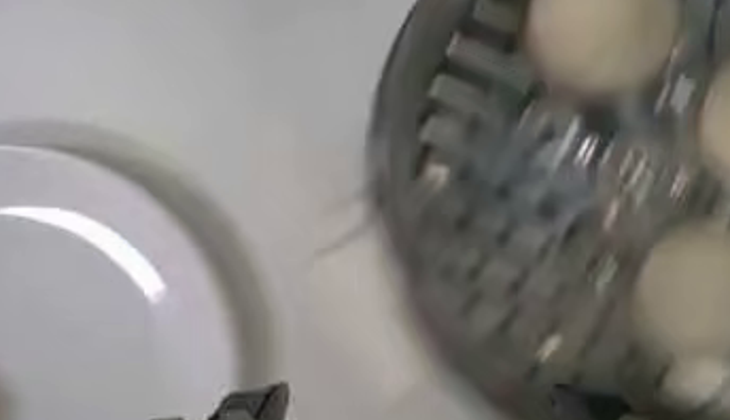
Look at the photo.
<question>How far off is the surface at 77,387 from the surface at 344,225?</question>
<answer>Just about 234 mm.</answer>
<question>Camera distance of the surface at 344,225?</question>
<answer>520 mm, roughly.</answer>
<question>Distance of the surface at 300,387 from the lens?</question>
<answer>About 532 mm.</answer>
